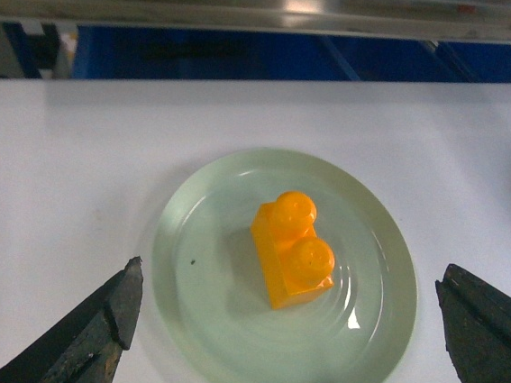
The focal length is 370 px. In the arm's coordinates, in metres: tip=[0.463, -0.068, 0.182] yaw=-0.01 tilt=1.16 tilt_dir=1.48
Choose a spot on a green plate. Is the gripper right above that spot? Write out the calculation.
Green plate: pixel (220, 310)
Where the gripper would land: (233, 376)
Offset right in the picture ≈ -0.010 m
Offset up in the picture ≈ 0.038 m
Picture right, in the arm's axes = (cos(yaw), sin(yaw)) = (cos(-0.01), sin(-0.01)) = (1.000, -0.010)
Picture up, in the arm's axes = (-sin(yaw), cos(yaw)) = (0.010, 1.000)
Move = offset right · picture right + offset up · picture up = -0.010 · (1.000, -0.010) + 0.038 · (0.010, 1.000) = (-0.010, 0.038) m
New position = tip + move = (0.463, -0.068) + (-0.010, 0.038) = (0.453, -0.030) m
Distance to move = √((-0.010)² + 0.038²) = 0.039 m
Lined up (within 0.02 m)? 0.039 ≥ 0.02, so no
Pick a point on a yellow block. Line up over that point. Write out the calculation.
Yellow block: pixel (292, 248)
Where the gripper would land: (233, 376)
Offset right in the picture ≈ 0.027 m
Offset up in the picture ≈ 0.062 m
Picture right, in the arm's axes = (cos(yaw), sin(yaw)) = (cos(-0.01), sin(-0.01)) = (1.000, -0.010)
Picture up, in the arm's axes = (-sin(yaw), cos(yaw)) = (0.010, 1.000)
Move = offset right · picture right + offset up · picture up = 0.027 · (1.000, -0.010) + 0.062 · (0.010, 1.000) = (0.028, 0.062) m
New position = tip + move = (0.463, -0.068) + (0.028, 0.062) = (0.491, -0.006) m
Distance to move = √(0.028² + 0.062²) = 0.068 m
Lined up to begin with (within 0.02 m)? 0.068 ≥ 0.02, so no
